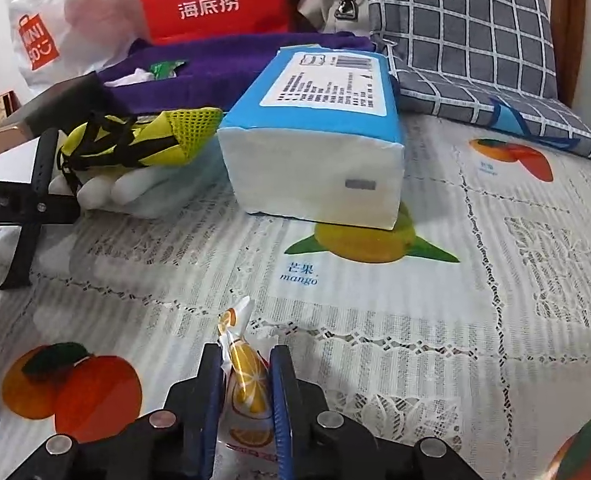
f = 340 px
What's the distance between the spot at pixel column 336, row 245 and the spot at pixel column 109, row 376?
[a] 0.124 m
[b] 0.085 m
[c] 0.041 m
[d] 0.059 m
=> a
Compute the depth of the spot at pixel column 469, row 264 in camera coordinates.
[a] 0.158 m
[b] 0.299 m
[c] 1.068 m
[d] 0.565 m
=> a
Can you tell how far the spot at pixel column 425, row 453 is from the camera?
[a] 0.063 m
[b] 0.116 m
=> a
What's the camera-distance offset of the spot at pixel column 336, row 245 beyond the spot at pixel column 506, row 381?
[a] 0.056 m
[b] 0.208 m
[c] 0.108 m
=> a
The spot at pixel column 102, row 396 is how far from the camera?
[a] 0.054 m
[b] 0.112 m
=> b
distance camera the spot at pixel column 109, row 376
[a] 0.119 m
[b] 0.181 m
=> a
